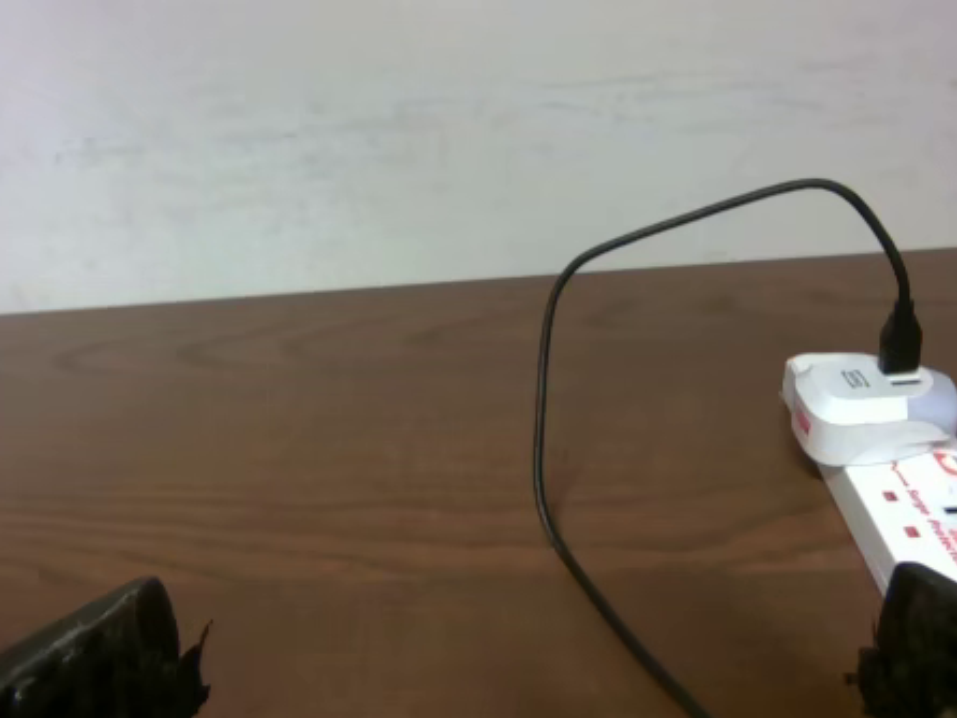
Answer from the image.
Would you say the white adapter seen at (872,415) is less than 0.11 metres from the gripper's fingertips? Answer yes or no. No
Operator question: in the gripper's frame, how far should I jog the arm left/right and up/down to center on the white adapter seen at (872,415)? Right by 0.161 metres and down by 0.073 metres
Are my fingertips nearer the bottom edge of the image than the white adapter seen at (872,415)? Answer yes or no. Yes
